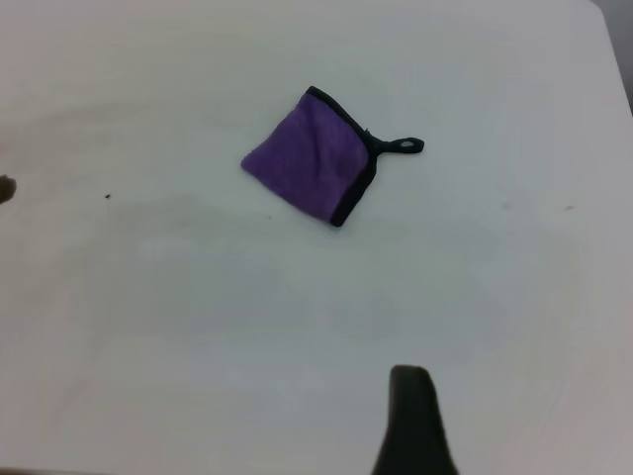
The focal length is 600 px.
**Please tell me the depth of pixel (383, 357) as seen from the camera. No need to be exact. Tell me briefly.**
Along the camera's viewing axis, pixel (383, 357) is 49 cm out.

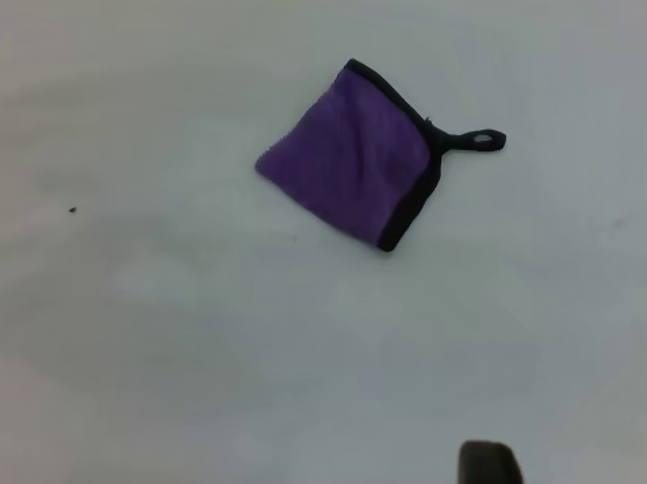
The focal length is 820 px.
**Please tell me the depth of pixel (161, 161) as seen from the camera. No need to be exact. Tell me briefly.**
Along the camera's viewing axis, pixel (161, 161) is 60 cm out.

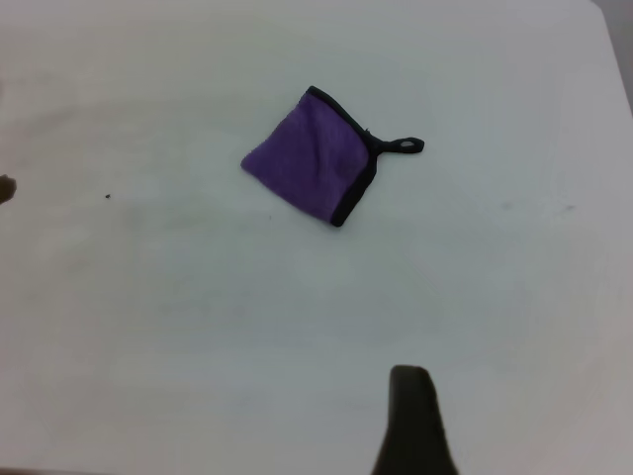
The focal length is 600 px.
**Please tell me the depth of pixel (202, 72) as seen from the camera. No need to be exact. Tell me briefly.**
Along the camera's viewing axis, pixel (202, 72) is 65 cm out.

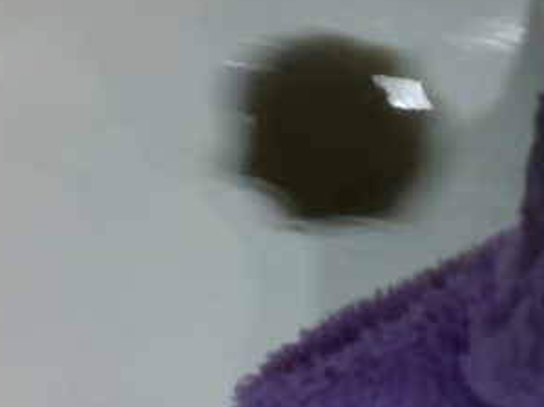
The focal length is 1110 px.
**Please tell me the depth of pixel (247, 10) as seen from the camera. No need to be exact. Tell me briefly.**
Along the camera's viewing axis, pixel (247, 10) is 20 cm out.

